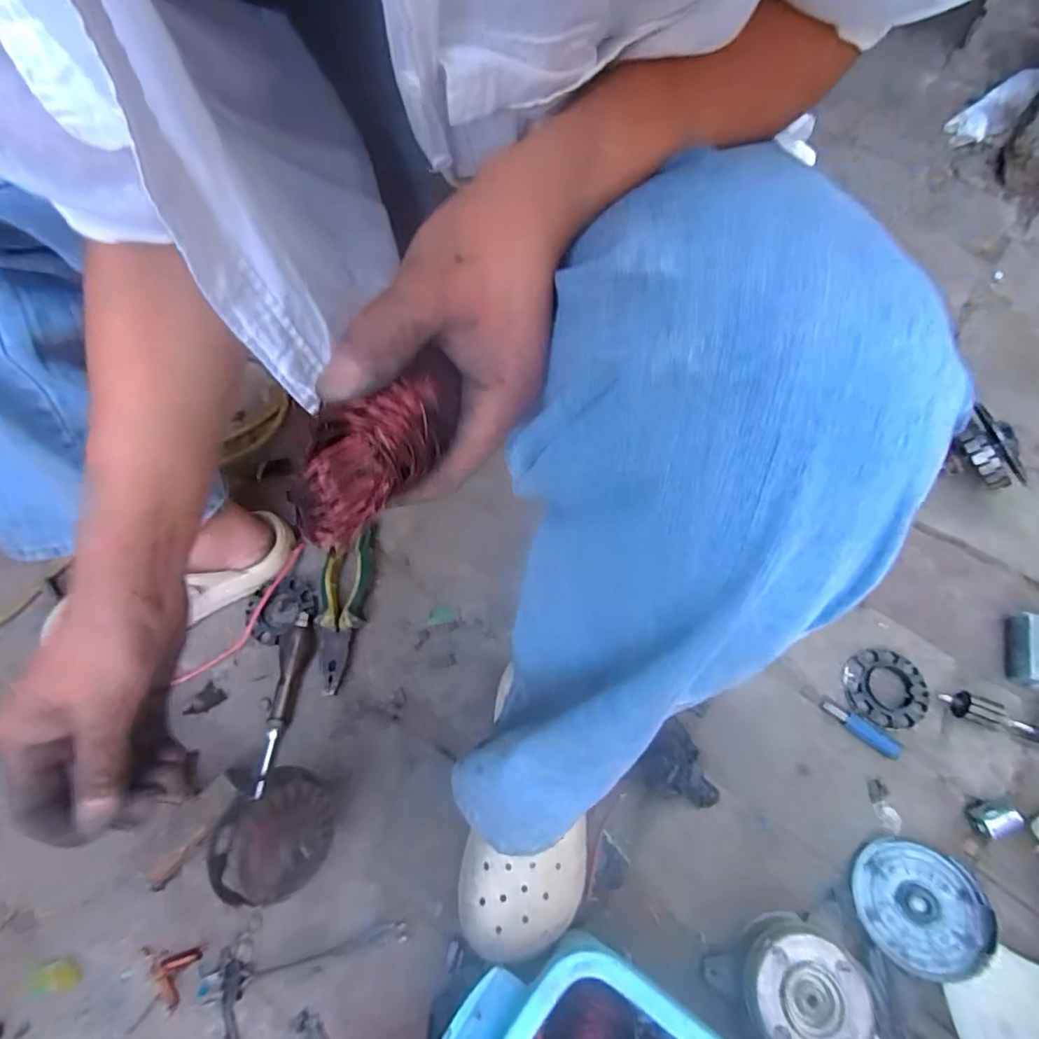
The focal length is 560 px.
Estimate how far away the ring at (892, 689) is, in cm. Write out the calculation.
Edge pixels: (842, 689), (929, 689)
Real size across the view ≈ 8.5 cm
Apparent size = 929 - 842 = 87 px
Depth = focal length * real size / apparent size = 560 * 8.5 / 87 = 54.7 cm
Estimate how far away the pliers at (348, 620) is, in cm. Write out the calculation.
Edge pixels: (365, 528), (336, 693)
Real size across the view ≈ 18.3 cm
Apparent size = sqrt((365 - 336)^2 + (693 - 528)^2) = 168 px
Depth = focal length * real size / apparent size = 560 * 18.3 / 168 = 61.0 cm
